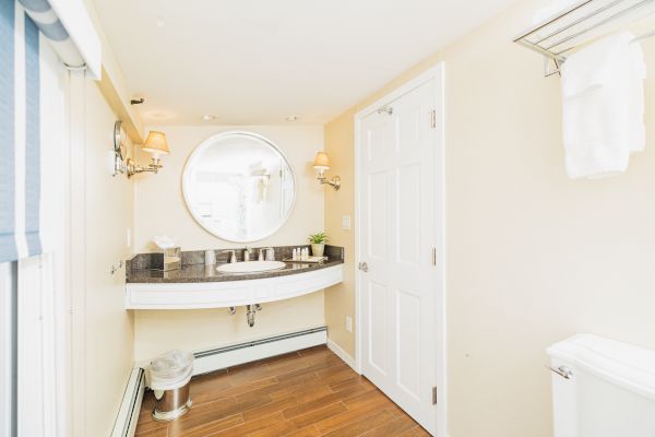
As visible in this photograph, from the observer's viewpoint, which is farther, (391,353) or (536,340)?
(391,353)

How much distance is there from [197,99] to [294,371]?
2196 mm

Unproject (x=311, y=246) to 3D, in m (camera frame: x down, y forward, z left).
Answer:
(0.27, 2.84, 0.15)

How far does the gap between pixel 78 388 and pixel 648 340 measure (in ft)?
6.36

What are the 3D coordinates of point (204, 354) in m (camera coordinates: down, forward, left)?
(1.11, 2.41, 1.00)

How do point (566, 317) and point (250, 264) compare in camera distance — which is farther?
point (250, 264)

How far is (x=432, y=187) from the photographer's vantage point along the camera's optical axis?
169cm

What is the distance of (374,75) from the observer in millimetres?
1891

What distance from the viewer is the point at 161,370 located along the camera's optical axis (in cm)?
191

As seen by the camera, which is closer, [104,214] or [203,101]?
[104,214]

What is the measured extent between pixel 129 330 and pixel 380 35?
2476mm

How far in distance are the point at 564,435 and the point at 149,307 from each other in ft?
7.23

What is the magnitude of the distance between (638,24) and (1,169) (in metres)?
1.78

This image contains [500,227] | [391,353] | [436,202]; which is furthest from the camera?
[391,353]

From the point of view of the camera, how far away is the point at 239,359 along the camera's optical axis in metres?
2.53

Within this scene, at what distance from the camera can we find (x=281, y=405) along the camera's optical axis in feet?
6.51

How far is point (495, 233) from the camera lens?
137cm

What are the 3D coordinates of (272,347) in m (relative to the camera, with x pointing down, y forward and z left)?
(1.16, 2.66, 0.50)

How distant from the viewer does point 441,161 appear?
1620 millimetres

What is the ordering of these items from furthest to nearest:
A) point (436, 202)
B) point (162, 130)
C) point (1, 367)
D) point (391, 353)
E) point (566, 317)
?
1. point (162, 130)
2. point (391, 353)
3. point (436, 202)
4. point (566, 317)
5. point (1, 367)

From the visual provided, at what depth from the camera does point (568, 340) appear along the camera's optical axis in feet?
3.37

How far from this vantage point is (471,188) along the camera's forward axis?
58.2 inches

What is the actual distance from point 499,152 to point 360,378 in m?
1.88
